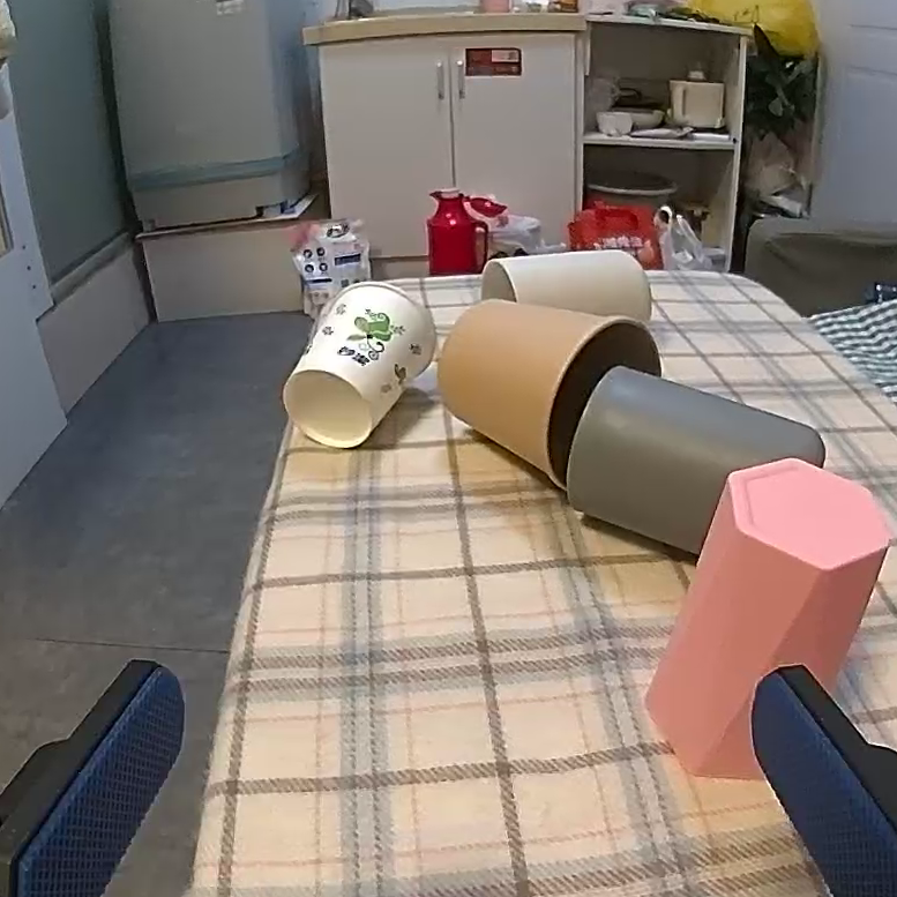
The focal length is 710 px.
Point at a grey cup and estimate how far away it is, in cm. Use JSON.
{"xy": [655, 453], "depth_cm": 28.5}
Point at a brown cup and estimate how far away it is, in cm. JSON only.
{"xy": [521, 369], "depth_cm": 32.5}
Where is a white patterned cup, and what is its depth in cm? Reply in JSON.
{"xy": [373, 338], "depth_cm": 38.1}
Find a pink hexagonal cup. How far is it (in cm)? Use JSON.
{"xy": [795, 546], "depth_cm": 17.5}
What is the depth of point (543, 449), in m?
0.321
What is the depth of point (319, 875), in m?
0.193
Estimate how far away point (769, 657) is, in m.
0.185
